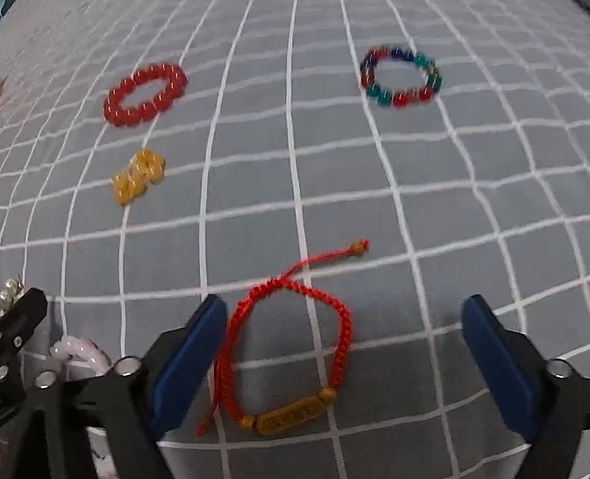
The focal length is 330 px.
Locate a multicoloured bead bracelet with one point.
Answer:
[401,76]

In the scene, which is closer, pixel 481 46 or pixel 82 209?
pixel 82 209

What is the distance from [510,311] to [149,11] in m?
0.48

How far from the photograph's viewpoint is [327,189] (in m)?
0.16

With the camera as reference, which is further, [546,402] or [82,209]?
[82,209]

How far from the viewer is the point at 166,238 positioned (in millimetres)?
163

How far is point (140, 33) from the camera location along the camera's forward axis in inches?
11.42

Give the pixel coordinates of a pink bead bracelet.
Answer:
[77, 354]

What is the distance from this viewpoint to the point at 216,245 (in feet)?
0.52

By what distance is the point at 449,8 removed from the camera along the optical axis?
0.824 feet

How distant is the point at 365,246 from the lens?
5.81 inches

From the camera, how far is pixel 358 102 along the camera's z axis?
0.19 m

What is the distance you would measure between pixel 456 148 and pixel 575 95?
142 mm

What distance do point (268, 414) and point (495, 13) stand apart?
409 millimetres

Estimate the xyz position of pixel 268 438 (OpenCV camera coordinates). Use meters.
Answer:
(-0.014, 0.084, 0.121)

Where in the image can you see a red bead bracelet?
(144, 94)

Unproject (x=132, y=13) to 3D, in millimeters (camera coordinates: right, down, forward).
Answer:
(-236, -292, 328)

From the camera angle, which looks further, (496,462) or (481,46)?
(481,46)

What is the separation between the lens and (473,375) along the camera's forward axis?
0.12 meters

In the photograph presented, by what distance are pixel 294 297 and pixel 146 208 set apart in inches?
3.79

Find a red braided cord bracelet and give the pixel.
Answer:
(285, 345)
